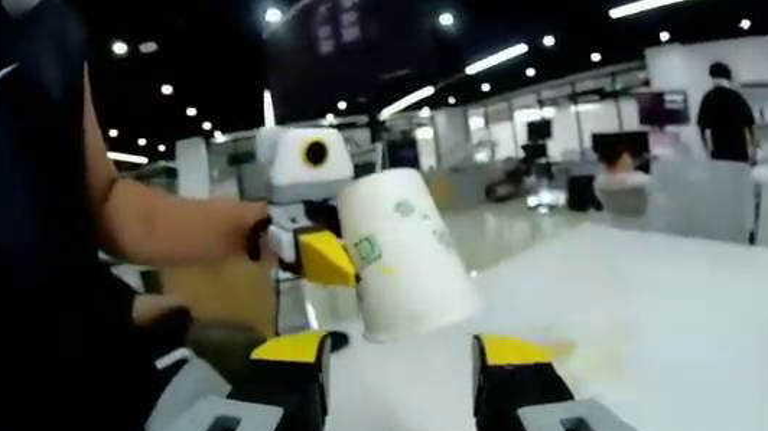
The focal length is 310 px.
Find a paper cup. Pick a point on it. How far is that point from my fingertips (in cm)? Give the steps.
Where the fingertips would meet: pixel (423, 325), depth ≈ 12.8 cm
Paper cup: pixel (416, 290), depth ≈ 13.9 cm
Ahead = object depth - fingertip depth = 13.9 - 12.8 = 1.1 cm
Right of the fingertips ≈ -0.3 cm
Down from the fingertips ≈ -1.3 cm
Distance = sqrt(ahead^2 + right^2 + down^2) = sqrt(1.1^2 + (-0.3)^2 + (-1.3)^2) = 1.7 cm
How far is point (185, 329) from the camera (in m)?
0.778
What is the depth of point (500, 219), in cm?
471.1
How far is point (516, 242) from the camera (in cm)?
355.8
